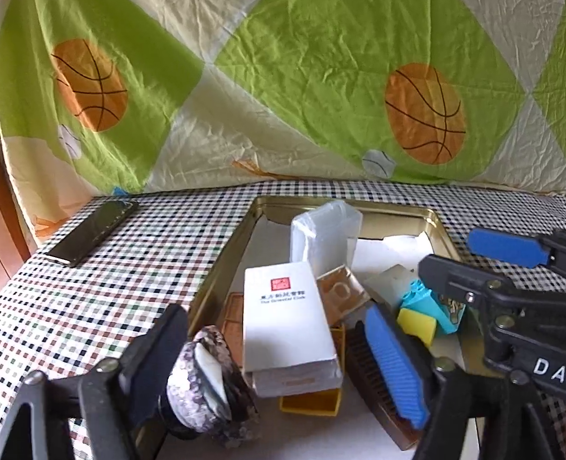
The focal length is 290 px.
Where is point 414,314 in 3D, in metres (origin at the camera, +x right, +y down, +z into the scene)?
(0.092, 0.059, 0.177)

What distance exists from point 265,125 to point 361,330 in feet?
1.03

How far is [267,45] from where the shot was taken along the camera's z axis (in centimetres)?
31.2

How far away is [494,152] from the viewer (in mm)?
389

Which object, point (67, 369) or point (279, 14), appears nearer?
point (67, 369)

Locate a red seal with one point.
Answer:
[280,284]

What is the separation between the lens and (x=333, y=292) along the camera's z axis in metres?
0.17

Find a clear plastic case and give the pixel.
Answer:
(323,236)

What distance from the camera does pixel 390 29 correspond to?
29.6 cm

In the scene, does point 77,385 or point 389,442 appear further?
point 389,442

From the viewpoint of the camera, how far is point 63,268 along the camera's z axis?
0.27m

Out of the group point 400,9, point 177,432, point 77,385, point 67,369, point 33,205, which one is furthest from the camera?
point 33,205

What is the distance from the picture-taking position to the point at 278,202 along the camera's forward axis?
293mm

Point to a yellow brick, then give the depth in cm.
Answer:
[310, 403], 13.1 cm

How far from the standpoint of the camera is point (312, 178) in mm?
452

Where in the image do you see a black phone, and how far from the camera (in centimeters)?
[92,232], 32.6 centimeters

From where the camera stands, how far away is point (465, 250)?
0.963ft

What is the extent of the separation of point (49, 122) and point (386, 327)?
544 mm

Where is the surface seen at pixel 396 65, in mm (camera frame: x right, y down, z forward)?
(159, -229, 323)

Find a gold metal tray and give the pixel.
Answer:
(386, 213)

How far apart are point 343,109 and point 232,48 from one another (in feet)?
0.57

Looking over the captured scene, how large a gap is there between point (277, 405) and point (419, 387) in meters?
0.11
